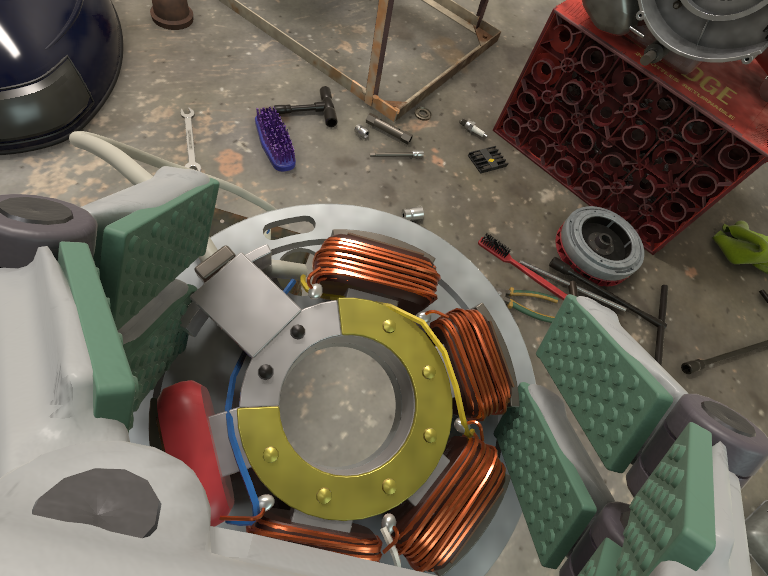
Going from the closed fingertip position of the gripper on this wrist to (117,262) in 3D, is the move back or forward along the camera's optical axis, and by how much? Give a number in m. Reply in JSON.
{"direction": "back", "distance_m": 0.049}

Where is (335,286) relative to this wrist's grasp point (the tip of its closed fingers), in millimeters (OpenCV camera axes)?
(-11, -13, 9)

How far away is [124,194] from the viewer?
0.301 feet

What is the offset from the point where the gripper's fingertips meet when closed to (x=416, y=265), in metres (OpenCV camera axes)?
(0.012, -0.019, 0.009)

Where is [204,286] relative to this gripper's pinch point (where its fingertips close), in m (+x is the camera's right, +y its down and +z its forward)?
(-0.043, -0.013, -0.003)

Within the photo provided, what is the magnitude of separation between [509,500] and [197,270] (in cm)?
11.6

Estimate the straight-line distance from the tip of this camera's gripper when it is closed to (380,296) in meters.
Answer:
0.013

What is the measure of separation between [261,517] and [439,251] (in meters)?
0.096

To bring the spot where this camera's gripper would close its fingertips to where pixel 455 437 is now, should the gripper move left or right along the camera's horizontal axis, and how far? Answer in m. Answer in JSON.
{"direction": "right", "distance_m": 0.024}

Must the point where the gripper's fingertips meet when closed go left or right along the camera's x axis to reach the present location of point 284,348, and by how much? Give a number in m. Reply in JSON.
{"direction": "left", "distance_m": 0.023}

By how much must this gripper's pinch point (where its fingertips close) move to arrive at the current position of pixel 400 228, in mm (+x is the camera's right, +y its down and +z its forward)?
(9, -32, 35)

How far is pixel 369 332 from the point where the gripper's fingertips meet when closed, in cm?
0.4

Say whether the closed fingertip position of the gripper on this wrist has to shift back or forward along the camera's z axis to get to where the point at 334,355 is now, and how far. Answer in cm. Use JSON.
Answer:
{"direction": "forward", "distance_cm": 60.7}

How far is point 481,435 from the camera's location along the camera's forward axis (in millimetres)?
128

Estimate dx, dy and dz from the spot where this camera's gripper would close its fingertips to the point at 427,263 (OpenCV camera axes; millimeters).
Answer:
(16, -19, 11)

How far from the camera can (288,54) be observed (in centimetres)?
106.2

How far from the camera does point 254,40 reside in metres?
1.063

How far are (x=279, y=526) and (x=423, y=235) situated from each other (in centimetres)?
9.7

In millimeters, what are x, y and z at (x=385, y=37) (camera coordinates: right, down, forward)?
(3, -468, 907)

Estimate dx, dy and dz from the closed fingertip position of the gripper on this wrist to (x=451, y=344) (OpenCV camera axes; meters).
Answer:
(0.022, 0.003, 0.006)
